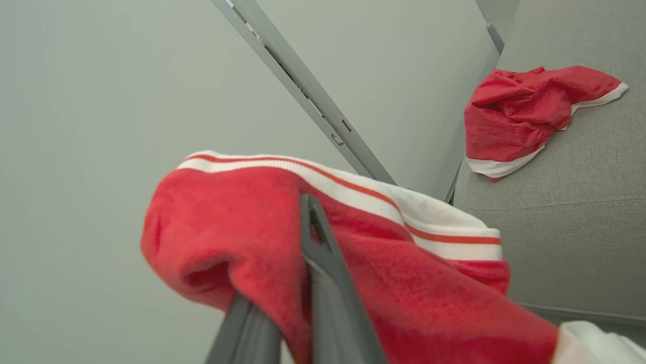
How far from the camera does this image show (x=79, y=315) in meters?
0.363

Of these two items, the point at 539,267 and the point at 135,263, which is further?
the point at 539,267

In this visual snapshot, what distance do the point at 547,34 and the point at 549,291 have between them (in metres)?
0.485

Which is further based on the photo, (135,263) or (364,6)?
(364,6)

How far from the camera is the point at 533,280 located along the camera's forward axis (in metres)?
0.516

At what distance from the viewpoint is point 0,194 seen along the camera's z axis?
1.065ft

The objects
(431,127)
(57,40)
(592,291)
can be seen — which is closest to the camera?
(57,40)

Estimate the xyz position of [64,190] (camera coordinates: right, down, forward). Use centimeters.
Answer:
(-33.0, 1.1, 37.1)

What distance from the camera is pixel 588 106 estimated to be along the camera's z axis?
47.9 cm

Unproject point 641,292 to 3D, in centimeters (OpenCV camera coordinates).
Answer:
(40.8, 14.1, 42.9)

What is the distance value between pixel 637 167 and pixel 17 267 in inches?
28.97

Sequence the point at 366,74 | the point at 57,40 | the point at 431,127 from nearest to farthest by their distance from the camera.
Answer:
the point at 57,40 < the point at 366,74 < the point at 431,127

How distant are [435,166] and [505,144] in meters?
0.462

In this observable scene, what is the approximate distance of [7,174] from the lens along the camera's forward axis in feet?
1.089

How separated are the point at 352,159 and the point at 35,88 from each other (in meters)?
0.580

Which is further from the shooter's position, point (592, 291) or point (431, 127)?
point (431, 127)

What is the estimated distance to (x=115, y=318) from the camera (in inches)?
15.36

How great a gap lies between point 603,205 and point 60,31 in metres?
0.729

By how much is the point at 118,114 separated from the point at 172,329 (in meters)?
0.320

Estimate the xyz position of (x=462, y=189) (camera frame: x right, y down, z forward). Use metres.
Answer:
(0.234, 0.013, 0.568)

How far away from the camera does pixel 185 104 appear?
0.500 meters

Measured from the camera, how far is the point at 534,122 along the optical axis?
1.565ft

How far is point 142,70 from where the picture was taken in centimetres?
46.0
